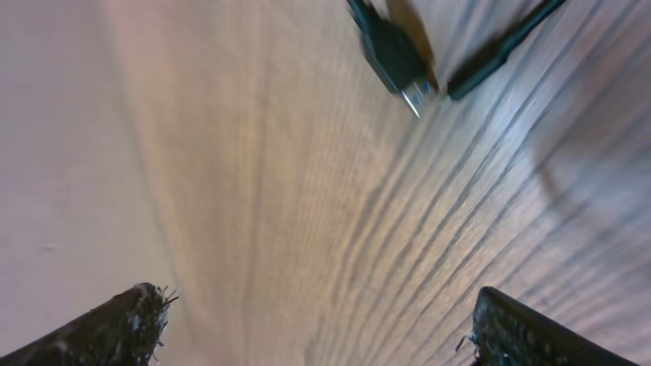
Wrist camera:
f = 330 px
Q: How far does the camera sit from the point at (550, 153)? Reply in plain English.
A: The distance from the camera to the point at (550, 153) comes out to 0.122 meters.
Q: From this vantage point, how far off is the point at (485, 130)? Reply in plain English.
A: The distance between the lens and the point at (485, 130) is 0.132 meters.
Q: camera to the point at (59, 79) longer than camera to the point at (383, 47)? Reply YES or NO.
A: YES
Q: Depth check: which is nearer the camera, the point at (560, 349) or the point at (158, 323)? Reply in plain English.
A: From the camera's viewpoint, the closer of the point at (560, 349) and the point at (158, 323) is the point at (560, 349).
